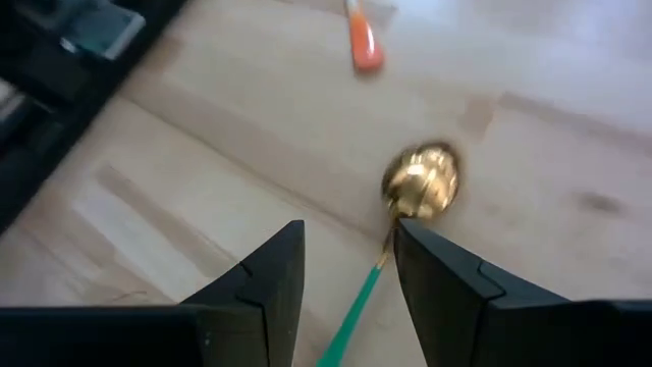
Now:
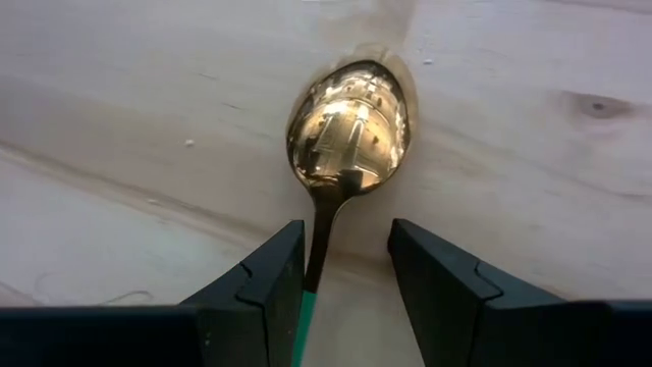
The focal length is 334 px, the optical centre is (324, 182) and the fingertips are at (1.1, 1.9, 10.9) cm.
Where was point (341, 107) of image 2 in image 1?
[420, 168]
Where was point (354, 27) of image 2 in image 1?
[451, 122]
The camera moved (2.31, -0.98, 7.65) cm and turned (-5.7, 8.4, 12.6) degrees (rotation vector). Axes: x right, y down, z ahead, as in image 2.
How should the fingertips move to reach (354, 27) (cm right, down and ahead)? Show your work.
Match in image 1: (451, 122)
Lens distortion: small
With the camera's turn undone = (451, 122) rotated by (5.7, -8.4, -12.6) degrees = (381, 69)
Parallax in y = 69 - 27 = 42 px
Pixels from centre = 69 - 182 = -113 px
Depth = (focal length * move down - pixels from centre * move ahead) / parallax = (334 * (-0.98) - (-113) * 7.65) / 42 = (-327.32 - (-864.45)) / 42 = 537.13 / 42 = 12.8 cm
Right of the camera = (x - centre x) * depth / focal length = (354 - 324) * 12.8 / 334 = 1.1 cm
Down from the camera = (y - centre y) * depth / focal length = (27 - 182) * 12.8 / 334 = -5.9 cm
From the fingertips = (right, down, depth) - fingertips = (1.1, -5.9, 12.8) - (1.1, 1.9, 10.9) = (0.0, -7.8, 1.9) cm
Between the fingers? no
